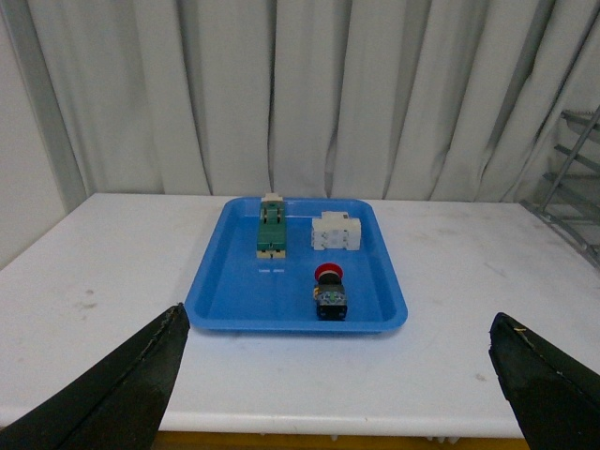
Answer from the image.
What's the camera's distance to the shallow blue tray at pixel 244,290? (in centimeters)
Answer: Depth: 51.0 centimeters.
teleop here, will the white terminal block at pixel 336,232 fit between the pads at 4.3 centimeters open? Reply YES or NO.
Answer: NO
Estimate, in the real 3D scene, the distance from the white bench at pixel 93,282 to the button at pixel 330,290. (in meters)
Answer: About 0.330 meters.
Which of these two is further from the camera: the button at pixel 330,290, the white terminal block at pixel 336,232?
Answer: The white terminal block is farther.
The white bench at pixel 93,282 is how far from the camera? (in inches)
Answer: Looks like 20.4 inches.
